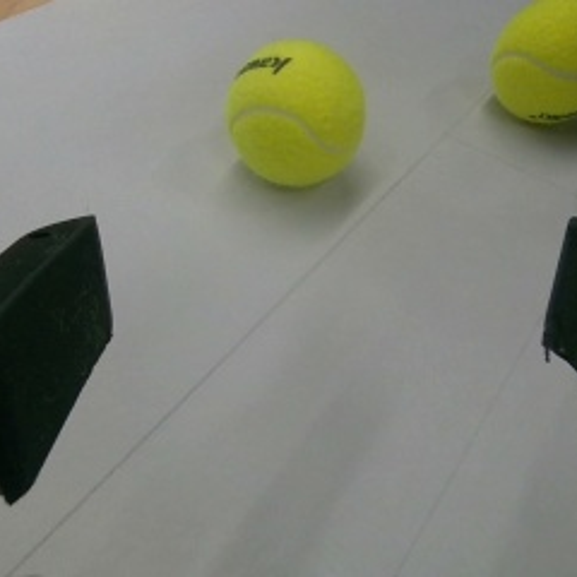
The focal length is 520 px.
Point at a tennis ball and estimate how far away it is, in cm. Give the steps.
Position in the image: (296, 102)
Edges: (295, 42), (295, 186)
Apparent span = 186 - 42 = 144 px
Actual span ≈ 6.2 cm
Depth = focal length * actual span / apparent span = 520 * 6.2 / 144 = 22.4 cm
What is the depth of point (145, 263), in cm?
23.2
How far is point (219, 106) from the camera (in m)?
0.309
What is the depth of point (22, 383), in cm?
7.3
